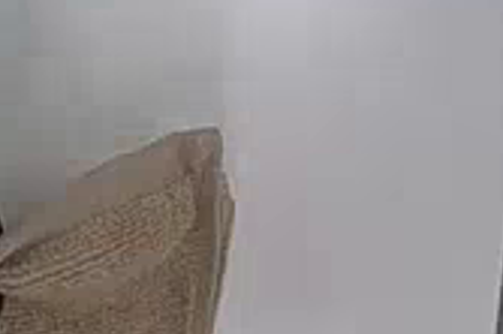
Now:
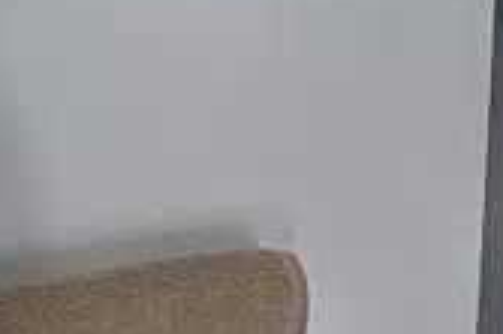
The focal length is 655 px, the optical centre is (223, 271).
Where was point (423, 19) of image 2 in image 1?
[410, 324]
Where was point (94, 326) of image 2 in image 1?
out of view
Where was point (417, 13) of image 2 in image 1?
[403, 319]
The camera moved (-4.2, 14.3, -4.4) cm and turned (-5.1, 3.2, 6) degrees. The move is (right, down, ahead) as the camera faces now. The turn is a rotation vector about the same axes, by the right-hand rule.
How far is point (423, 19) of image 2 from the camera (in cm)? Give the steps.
In image 1: (410, 324)
Lens distortion: small
Without the rotation = (410, 324) rotated by (5.1, -3.2, -6) degrees = (372, 248)
Parallax in y = 248 - 19 = 229 px
Pixels from centre = 248 - 271 = -23 px
Depth = (focal length · move down - pixels from centre · move ahead) / parallax = (655 · 14.3 - (-23) · (-4.4)) / 229 = (9366.5 - 101.2) / 229 = 9265.3 / 229 = 40.5 cm
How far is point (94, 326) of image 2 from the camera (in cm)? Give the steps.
In image 1: out of view, so can't triangulate
Depth by eye ≈ 29.0 cm
